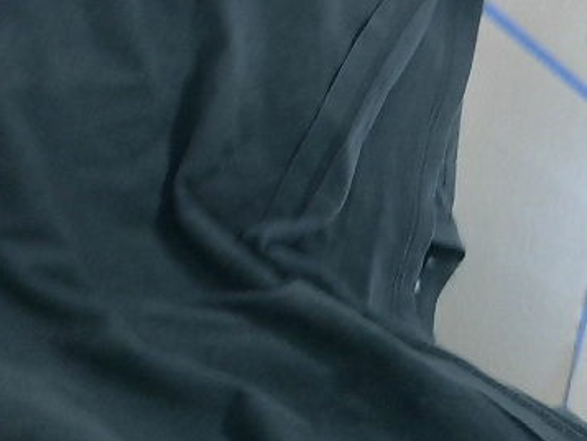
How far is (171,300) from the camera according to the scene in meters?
0.385

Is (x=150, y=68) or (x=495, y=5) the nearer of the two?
(x=150, y=68)

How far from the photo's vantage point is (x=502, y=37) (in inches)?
22.35

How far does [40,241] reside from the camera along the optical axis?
0.338 m

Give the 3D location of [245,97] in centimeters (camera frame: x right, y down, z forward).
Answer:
(-2.6, -6.5, 40.9)

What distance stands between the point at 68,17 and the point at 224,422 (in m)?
0.214

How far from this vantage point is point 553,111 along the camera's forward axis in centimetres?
61.4

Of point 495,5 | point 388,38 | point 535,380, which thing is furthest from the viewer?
point 535,380

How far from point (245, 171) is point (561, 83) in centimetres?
32.4

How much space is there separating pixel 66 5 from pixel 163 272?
0.134m

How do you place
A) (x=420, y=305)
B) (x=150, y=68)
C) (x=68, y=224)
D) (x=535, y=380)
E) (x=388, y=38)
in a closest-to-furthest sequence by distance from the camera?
(x=68, y=224), (x=150, y=68), (x=388, y=38), (x=420, y=305), (x=535, y=380)

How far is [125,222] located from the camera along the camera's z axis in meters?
0.370

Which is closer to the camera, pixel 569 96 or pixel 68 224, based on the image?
pixel 68 224

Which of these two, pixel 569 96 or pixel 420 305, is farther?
pixel 569 96

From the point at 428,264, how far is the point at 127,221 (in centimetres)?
22.6

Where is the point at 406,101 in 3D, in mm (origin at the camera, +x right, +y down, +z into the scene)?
(71, -75, 492)

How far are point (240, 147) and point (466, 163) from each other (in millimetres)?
204

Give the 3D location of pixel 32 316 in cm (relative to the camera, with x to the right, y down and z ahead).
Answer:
(-11.7, 4.3, 33.5)

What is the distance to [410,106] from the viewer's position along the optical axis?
0.495m

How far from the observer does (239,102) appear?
40.6cm

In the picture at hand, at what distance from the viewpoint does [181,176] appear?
0.385 meters

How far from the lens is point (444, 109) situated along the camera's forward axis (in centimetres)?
50.7

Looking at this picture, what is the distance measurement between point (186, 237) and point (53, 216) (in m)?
0.073
